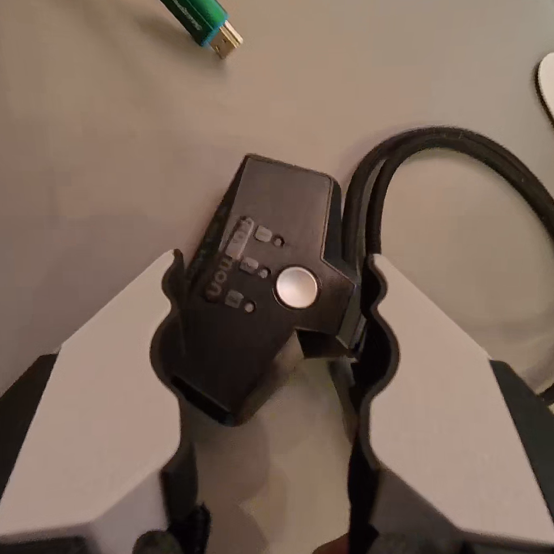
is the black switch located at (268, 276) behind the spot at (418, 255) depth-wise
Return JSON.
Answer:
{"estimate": false}
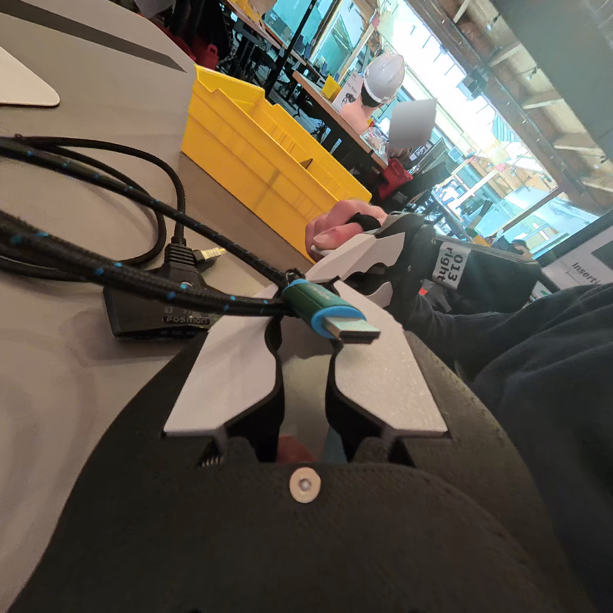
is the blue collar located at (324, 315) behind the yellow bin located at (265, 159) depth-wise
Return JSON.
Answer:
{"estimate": false}
